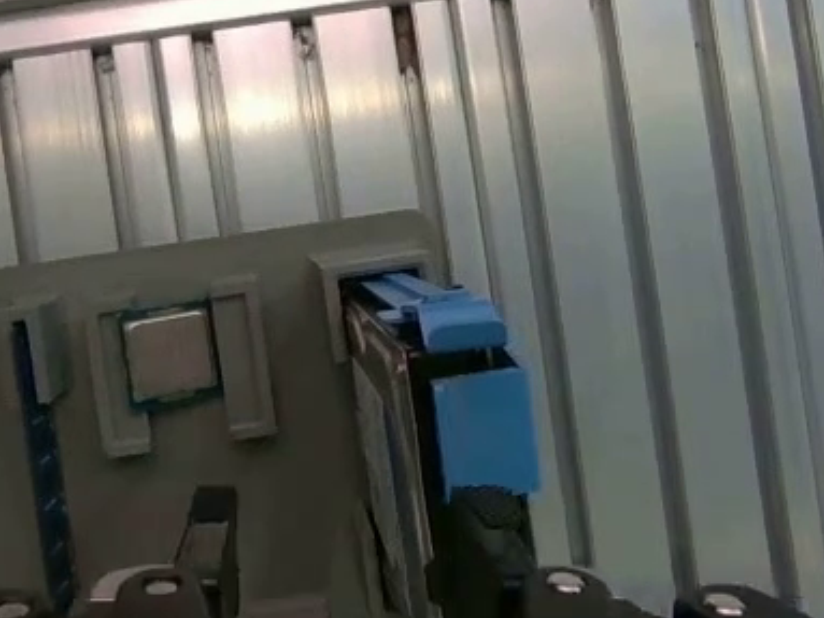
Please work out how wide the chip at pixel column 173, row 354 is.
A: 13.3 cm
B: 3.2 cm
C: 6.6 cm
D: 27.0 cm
B
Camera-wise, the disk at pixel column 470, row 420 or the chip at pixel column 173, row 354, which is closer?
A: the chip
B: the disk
B
